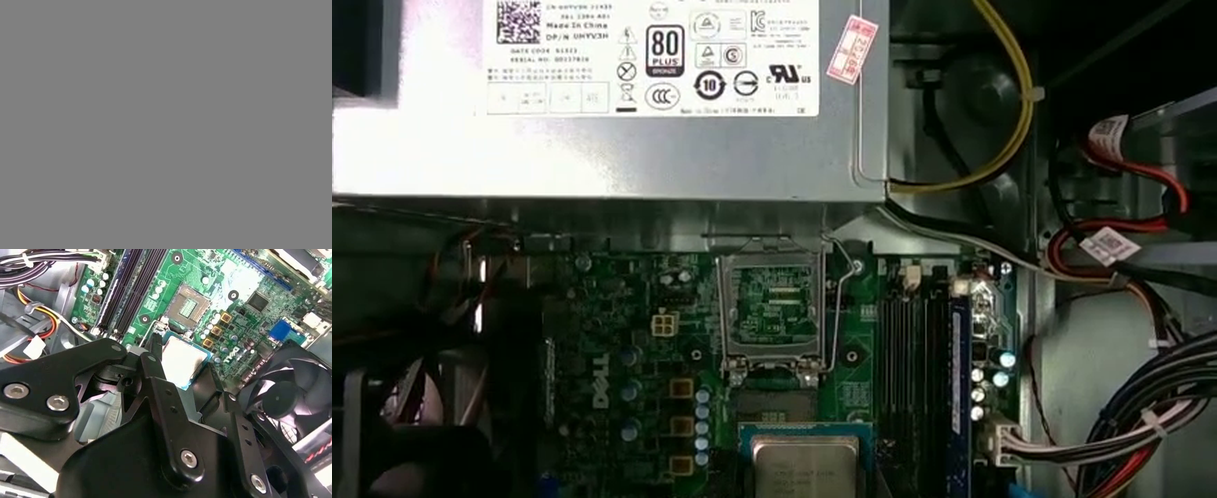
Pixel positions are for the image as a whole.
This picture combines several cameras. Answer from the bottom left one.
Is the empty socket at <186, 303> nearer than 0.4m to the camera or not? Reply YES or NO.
YES
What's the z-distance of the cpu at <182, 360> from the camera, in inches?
Roughly 5.8in
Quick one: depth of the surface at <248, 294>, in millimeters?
Roughly 230mm
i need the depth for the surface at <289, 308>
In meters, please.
Roughly 0.238m
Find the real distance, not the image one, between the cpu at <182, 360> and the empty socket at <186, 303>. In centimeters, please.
Roughly 11.3cm
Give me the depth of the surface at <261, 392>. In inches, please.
Roughly 8.6in
